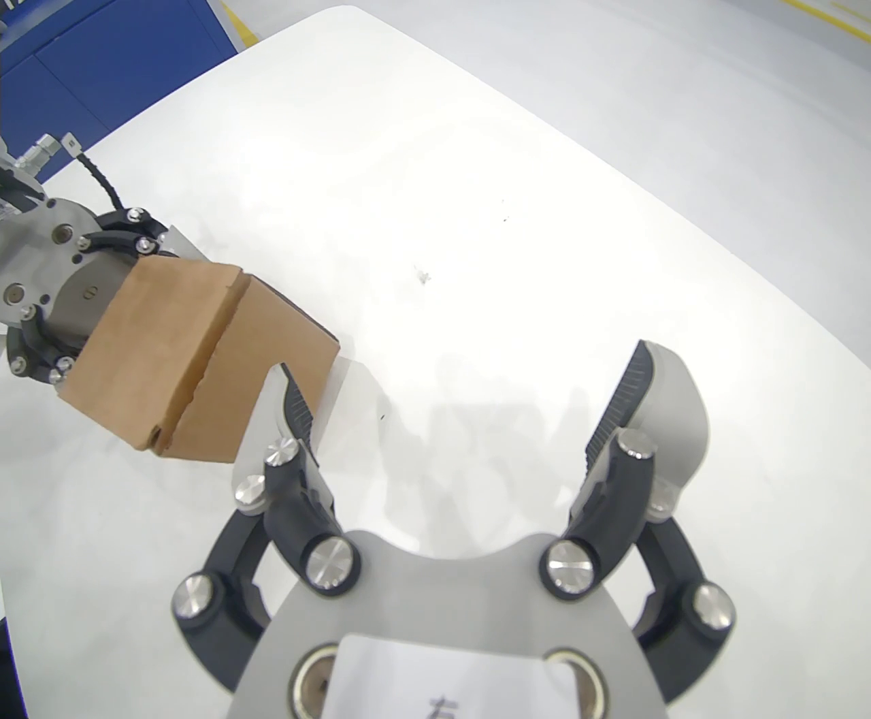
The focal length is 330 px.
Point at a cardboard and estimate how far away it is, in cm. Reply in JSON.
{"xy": [171, 370], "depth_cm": 11.9}
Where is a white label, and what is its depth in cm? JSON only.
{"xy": [379, 677], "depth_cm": 4.3}
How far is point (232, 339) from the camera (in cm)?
13.3
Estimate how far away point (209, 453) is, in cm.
12.9
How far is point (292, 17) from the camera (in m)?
2.001
